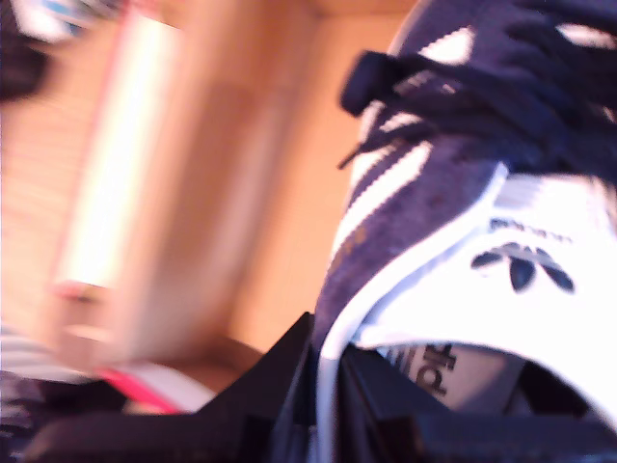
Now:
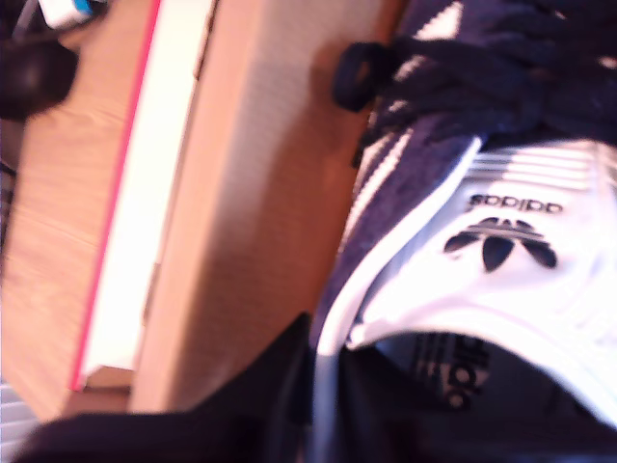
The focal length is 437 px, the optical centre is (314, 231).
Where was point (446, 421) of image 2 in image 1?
on the gripper
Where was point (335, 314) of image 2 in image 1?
moved
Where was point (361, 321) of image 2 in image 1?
moved
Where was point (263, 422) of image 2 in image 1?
on the gripper
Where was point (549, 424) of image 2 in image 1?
on the gripper
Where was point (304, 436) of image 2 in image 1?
on the gripper
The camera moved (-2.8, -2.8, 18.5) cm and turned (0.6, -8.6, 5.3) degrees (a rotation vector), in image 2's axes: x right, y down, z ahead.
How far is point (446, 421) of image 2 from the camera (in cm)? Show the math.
Match in image 1: it moves with the camera, so can't triangulate
Depth by eye ~ 5.6 cm
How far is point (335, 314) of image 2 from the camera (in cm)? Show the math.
Match in image 1: it moved, so can't triangulate
Depth by eye ~ 9.3 cm
